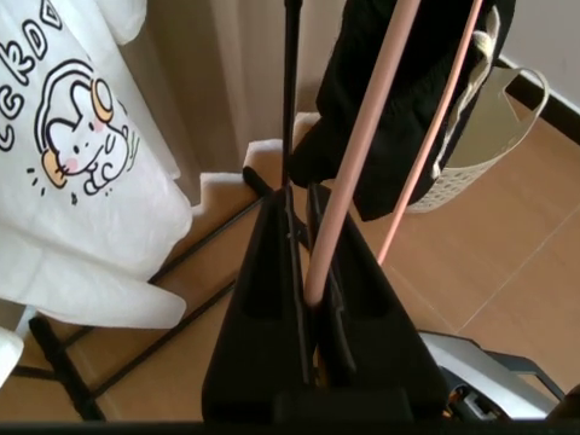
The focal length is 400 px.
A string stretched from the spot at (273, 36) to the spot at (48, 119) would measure 658 mm.
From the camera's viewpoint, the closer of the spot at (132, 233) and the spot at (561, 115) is the spot at (132, 233).
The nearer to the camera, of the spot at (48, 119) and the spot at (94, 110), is the spot at (48, 119).
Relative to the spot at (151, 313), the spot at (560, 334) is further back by 475 mm.
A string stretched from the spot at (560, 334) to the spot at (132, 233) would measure 1172 mm.
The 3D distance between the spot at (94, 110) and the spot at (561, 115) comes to 1507 mm.
